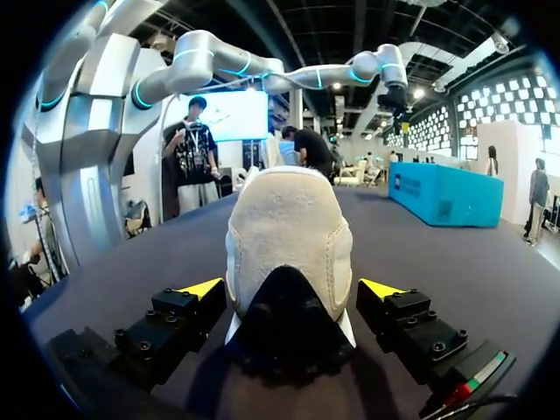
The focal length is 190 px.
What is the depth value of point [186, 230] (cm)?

Approximately 33.9 cm

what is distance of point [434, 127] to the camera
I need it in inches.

Approximately 177.8 in

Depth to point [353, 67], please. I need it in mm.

Approximately 526 mm

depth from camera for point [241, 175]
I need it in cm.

Approximately 408.4 cm

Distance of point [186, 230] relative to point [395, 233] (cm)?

Approximately 42.0 cm

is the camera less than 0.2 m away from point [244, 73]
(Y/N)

N

